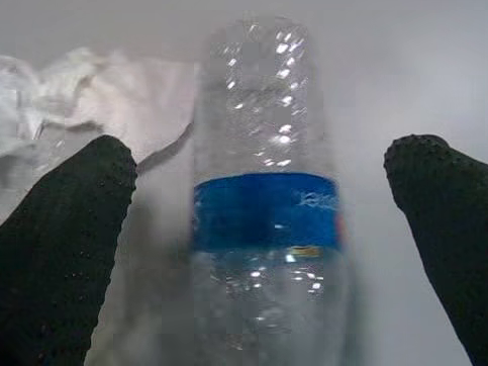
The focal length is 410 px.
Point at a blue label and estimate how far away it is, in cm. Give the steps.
Location: (279, 209)
Endpoints: (194, 213), (338, 209)
Size in the image = √((338 − 194)² + (213 − 209)²) = 144 px
True size ≈ 5.3 cm
Distance from the camera = focal length × true size ÷ size in the image = 410 × 5.3 ÷ 144 = 15.1 cm
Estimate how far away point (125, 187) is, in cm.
9.4
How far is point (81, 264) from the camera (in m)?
0.073
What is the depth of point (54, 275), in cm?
6.5
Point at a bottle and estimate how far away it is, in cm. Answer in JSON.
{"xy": [270, 269], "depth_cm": 13.4}
